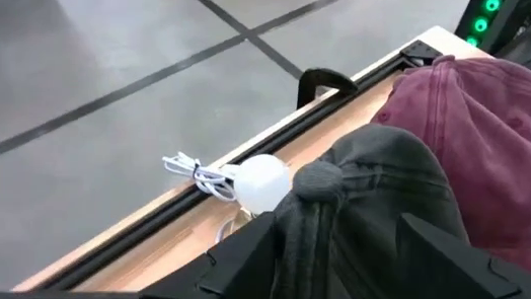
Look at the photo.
### Horizontal alignment with the grey hat at (376, 178) requires moving which way, left or right?
Right

### How far ahead of the fingertips, along the gripper's axis, is the grey hat at (376, 178)?
1.1 inches

### As viewed from the wrist camera, by how much is the grey hat at (376, 178) above or below the gripper's line?
Up: 0.4 inches

